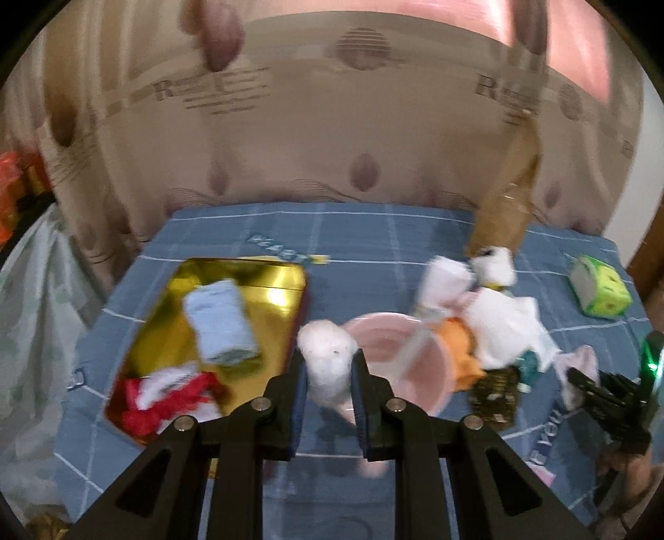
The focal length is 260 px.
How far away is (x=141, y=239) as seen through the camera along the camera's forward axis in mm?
485

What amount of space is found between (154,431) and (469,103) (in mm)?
606

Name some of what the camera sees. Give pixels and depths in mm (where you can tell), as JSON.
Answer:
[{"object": "blue checked cloth", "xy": [249, 233], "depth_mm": 415}, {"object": "green tissue pack", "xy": [601, 286]}, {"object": "gold tray", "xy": [265, 286], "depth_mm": 326}, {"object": "pink cup", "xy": [414, 369], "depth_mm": 199}, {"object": "rolled light-blue cloth", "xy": [221, 322], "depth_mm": 254}]

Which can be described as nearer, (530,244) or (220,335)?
(220,335)

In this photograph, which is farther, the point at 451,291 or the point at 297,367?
the point at 451,291

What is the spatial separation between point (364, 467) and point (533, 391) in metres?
0.212

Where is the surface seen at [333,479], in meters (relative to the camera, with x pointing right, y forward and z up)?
(0.006, 0.176, -0.168)

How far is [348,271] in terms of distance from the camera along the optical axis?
0.346 meters

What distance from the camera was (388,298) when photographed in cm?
31.3

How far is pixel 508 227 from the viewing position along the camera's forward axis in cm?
28.4

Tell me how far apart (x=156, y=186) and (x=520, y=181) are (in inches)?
26.24

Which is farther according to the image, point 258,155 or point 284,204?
point 284,204

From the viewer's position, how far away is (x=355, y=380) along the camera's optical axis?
0.316ft

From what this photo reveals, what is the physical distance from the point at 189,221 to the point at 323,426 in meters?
0.449

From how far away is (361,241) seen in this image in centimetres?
38.8

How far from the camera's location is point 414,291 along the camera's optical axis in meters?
0.318

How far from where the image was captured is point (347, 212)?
1.444 ft

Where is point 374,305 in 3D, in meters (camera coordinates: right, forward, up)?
(0.057, 0.307, -0.023)
